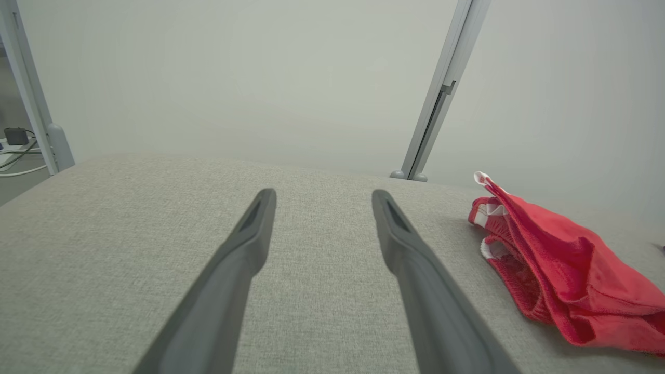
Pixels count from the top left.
Seen from the camera, which is farther off, the garment seen at (560,259) or point (72,43)? Answer: point (72,43)
Seen from the camera, which is farther off, point (536,113) or point (476,34)? Answer: point (536,113)
Seen from the camera, which is farther off, point (363,299) or point (443,153)? Answer: point (443,153)
Seen from the camera, which is farther off, point (260,343) or point (522,80)? Answer: point (522,80)
Distance from the garment seen at (560,259) to point (363,299)? Answer: around 6.5 in
